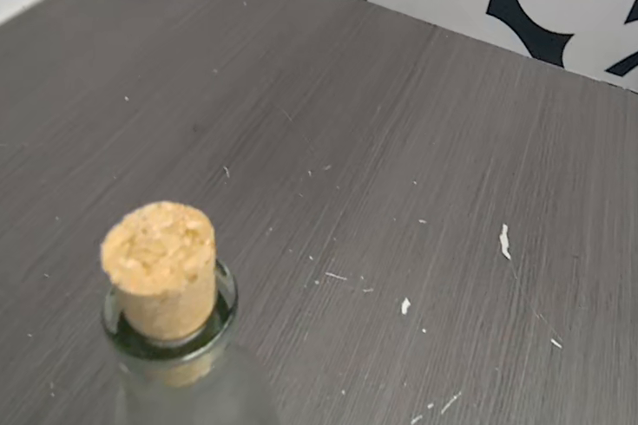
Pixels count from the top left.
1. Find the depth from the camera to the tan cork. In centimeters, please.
About 13.7 centimeters
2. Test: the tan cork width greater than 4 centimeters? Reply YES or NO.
NO
